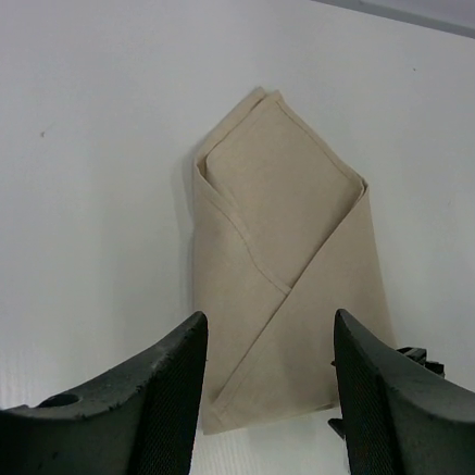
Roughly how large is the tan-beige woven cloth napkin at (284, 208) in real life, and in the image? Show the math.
True span ≈ 35.0 cm
Edge pixels: (276, 92), (300, 413)
Span in the image = √((300 - 276)² + (413 - 92)²) = 322 px
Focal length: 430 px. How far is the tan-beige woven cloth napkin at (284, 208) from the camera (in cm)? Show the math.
Distance from the camera = focal length × true span / span in the image = 430 × 35.0 / 322 = 46.7 cm
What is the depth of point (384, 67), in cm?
58.2
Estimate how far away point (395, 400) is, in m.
0.074
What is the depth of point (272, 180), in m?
0.463
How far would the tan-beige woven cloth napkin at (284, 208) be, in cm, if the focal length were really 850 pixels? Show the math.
Distance from the camera = focal length × true span / span in the image = 850 × 35.0 / 322 = 92.4 cm
